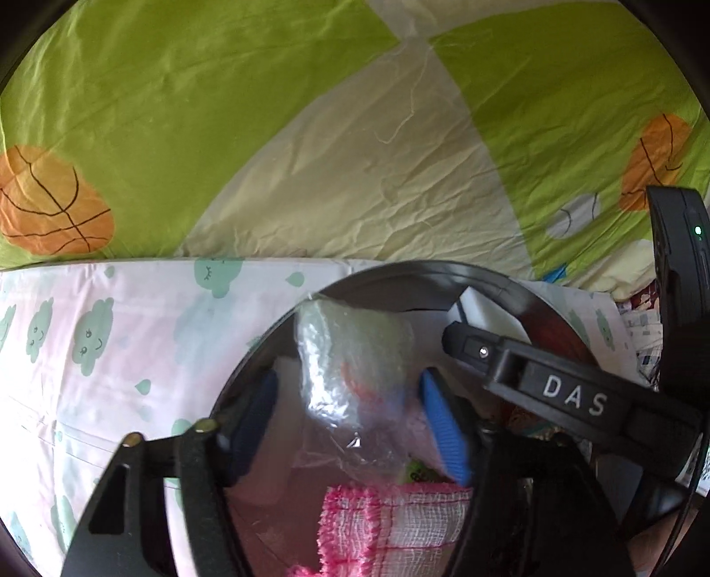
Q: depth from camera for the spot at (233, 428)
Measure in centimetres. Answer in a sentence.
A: From where the picture was taken, the spot at (233, 428) is about 7.2 cm away.
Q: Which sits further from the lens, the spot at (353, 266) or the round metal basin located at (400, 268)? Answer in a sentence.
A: Of the round metal basin located at (400, 268) and the spot at (353, 266), the more distant from the viewpoint is the spot at (353, 266).
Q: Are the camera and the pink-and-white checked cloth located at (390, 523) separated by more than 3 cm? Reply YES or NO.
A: YES
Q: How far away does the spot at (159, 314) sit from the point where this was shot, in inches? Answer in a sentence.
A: Seen from the camera, the spot at (159, 314) lies at a depth of 6.7 in.
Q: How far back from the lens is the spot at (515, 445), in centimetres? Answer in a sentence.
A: In this image, the depth of the spot at (515, 445) is roughly 6.2 cm.
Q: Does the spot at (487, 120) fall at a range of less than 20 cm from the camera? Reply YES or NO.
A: YES
